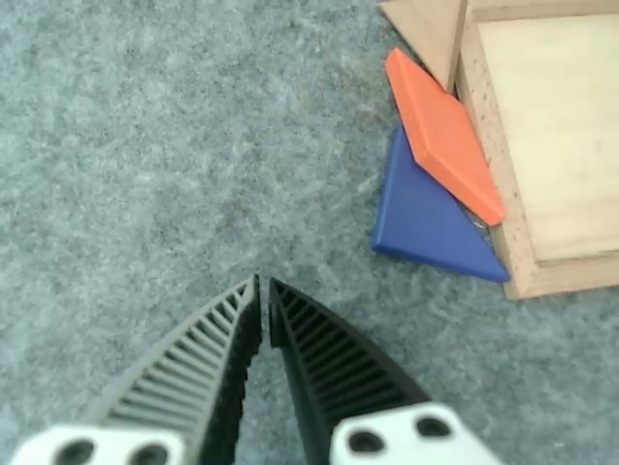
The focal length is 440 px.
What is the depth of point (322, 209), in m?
0.156
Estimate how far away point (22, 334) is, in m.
0.142
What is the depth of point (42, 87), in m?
0.153
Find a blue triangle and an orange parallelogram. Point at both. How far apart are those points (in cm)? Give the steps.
Blue triangle: pixel (424, 227), depth ≈ 14.8 cm
Orange parallelogram: pixel (439, 128), depth ≈ 15.1 cm
Gap across the image ≈ 3.4 cm
Depth gap = 15.1 − 14.8 = 0.3 cm
Straight-line distance = √(gap across the image² + depth gap²) = √(3.4² + 0.3²) = 3.4 cm
